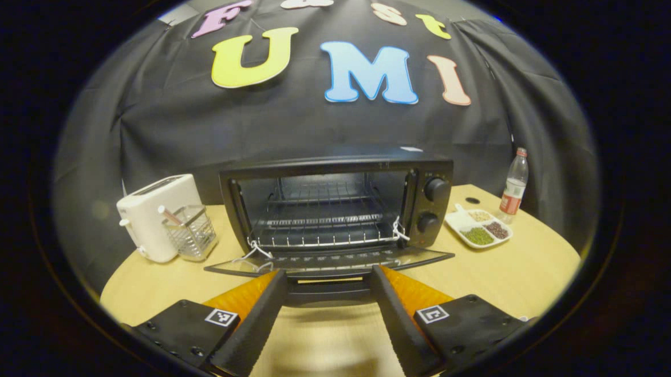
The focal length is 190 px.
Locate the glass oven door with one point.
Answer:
[330,260]

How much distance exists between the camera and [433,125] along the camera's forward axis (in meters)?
0.609

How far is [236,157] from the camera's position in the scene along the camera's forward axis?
532 millimetres

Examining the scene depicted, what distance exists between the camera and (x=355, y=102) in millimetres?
554

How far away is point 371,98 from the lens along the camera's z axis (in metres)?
0.558

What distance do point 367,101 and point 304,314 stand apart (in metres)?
0.665

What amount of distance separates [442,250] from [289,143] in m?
0.537

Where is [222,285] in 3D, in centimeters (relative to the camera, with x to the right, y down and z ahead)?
(-19.5, 19.4, 23.3)

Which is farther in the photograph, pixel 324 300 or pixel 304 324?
pixel 304 324

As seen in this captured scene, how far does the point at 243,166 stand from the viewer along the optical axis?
0.229 meters

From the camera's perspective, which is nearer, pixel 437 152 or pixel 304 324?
pixel 304 324

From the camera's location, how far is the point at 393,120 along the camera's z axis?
58.8cm

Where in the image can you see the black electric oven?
(335,205)

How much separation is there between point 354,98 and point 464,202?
53.4 centimetres

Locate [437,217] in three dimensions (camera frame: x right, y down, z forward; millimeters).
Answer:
(168, 53, 266)

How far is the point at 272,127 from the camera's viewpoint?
0.532 meters

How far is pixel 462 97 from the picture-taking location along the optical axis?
591 mm

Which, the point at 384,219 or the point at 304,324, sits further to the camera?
the point at 384,219

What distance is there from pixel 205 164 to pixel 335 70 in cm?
58.5
